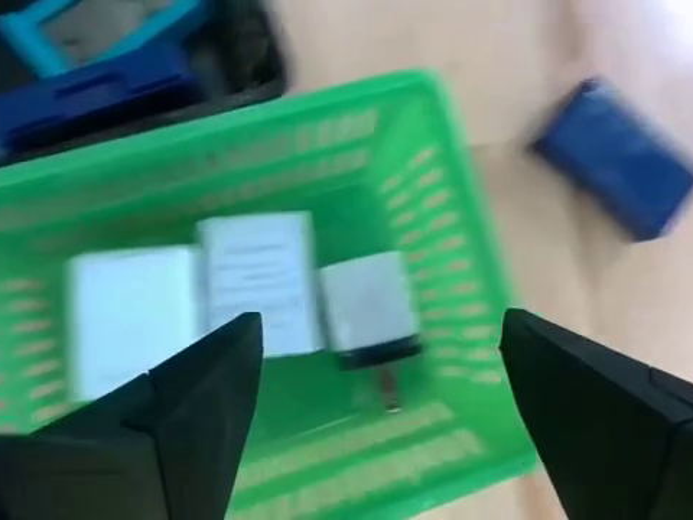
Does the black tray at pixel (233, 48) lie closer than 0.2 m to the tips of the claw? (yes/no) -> yes
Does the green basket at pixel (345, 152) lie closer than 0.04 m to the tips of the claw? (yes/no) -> no
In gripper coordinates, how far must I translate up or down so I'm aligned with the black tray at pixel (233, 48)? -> 0.066 m up
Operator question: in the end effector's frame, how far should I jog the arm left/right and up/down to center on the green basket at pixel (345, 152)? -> 0.012 m left / 0.033 m up
